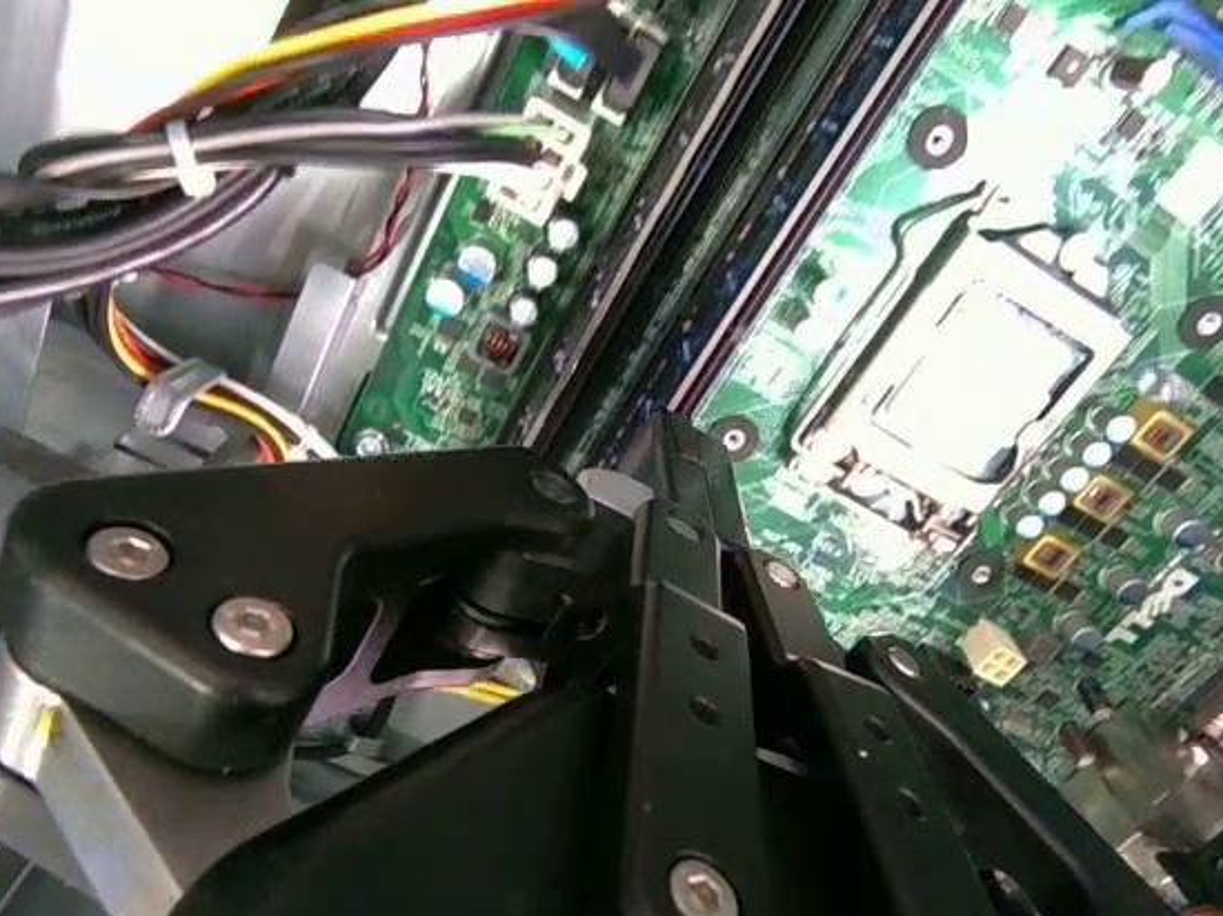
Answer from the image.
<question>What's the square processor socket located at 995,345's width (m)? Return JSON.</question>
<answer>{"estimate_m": 0.054}</answer>
